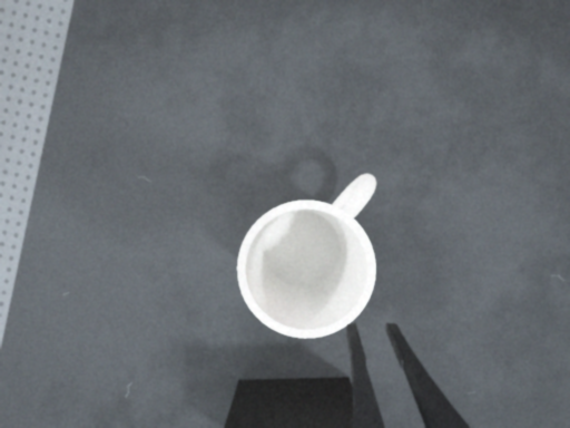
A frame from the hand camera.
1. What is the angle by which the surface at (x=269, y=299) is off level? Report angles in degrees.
88 degrees
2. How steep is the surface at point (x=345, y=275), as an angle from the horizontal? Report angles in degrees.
87 degrees
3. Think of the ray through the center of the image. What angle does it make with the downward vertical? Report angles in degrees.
2 degrees
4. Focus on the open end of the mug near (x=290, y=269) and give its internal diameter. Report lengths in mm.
69 millimeters
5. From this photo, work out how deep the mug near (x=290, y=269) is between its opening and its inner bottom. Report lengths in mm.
88 millimeters
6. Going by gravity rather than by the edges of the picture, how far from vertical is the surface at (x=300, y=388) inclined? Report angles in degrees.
0 degrees
